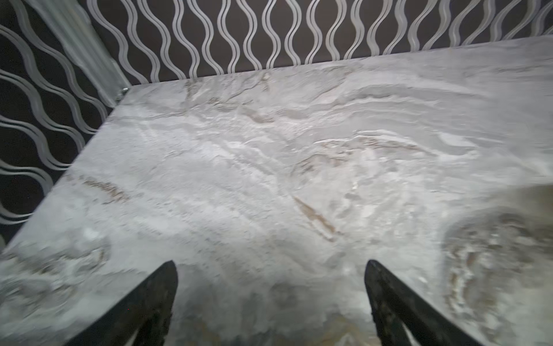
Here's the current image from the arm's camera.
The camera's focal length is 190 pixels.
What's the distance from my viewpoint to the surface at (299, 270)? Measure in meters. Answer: 0.150 meters
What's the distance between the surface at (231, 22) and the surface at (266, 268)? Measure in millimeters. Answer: 388 millimeters
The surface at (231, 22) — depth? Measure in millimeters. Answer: 356 millimeters
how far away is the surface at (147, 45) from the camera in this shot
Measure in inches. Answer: 14.6 inches
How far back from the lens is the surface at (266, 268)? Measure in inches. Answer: 6.0 inches
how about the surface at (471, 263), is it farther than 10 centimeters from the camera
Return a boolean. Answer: True
